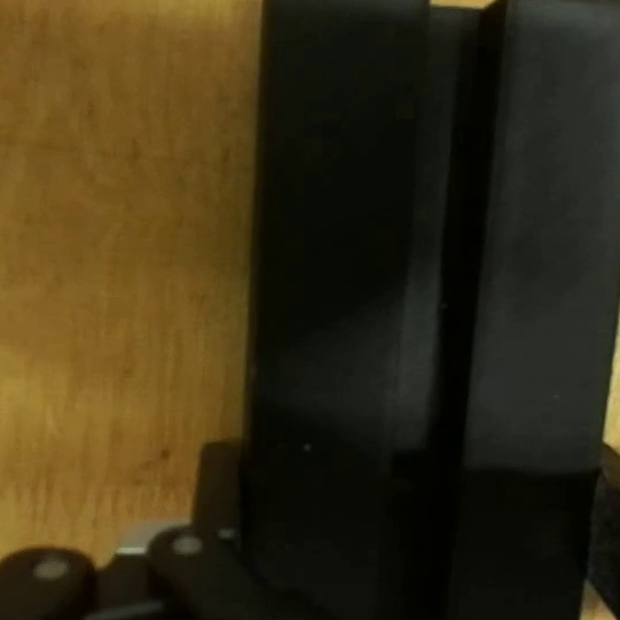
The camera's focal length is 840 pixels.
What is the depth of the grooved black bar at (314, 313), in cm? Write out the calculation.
True span ≈ 2.5 cm
Edge pixels: (253, 311), (404, 318)
Apparent span = sqrt((404 - 253)^2 + (318 - 311)^2) = 151 px
Depth = focal length * true span / apparent span = 840 * 2.5 / 151 = 13.9 cm
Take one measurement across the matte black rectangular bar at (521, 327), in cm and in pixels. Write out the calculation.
True span ≈ 2.5 cm
Edge pixels: (472, 321), (614, 339)
Apparent span = sqrt((614 - 472)^2 + (339 - 321)^2) = 143 px
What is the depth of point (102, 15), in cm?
15.2
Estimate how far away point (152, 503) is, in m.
0.17
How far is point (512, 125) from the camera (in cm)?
13.5
